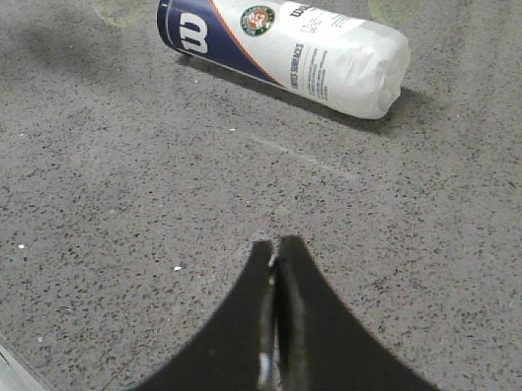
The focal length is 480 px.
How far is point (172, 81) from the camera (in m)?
0.443
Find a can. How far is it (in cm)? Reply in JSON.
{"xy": [285, 44], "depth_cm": 37.7}
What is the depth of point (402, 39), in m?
0.367
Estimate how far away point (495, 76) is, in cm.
45.0
